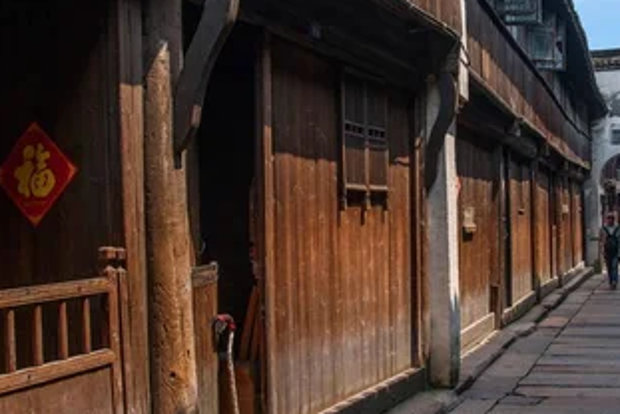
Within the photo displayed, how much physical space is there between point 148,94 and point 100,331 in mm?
1152

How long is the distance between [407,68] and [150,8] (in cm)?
430

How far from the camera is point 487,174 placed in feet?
45.8

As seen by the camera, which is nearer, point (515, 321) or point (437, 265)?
point (437, 265)

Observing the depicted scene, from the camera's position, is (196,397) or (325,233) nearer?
(196,397)

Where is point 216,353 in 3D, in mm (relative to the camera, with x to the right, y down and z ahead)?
(-564, 891, 5883)

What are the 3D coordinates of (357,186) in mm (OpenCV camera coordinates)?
(386, -168, 7622)

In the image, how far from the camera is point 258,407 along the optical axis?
6.04 meters

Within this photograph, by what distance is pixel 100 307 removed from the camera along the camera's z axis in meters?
4.51

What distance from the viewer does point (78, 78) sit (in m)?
4.64

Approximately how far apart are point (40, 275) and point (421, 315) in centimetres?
482

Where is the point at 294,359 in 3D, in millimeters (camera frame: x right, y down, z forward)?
(-102, 1019, 6417)

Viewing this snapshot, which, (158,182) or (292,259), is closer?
(158,182)

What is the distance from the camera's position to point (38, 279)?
15.8 ft

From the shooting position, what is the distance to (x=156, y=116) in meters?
4.72

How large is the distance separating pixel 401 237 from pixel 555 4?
422 inches

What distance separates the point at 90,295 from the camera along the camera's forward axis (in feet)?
14.3

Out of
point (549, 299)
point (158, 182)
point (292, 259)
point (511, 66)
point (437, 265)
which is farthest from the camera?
point (549, 299)

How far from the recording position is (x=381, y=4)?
7174mm

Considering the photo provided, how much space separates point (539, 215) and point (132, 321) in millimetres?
15429

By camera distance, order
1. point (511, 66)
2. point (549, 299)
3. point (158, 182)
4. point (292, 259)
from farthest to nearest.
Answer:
point (549, 299) > point (511, 66) > point (292, 259) > point (158, 182)

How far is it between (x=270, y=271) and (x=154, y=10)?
1.96m

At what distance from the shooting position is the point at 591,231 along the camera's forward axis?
100 ft
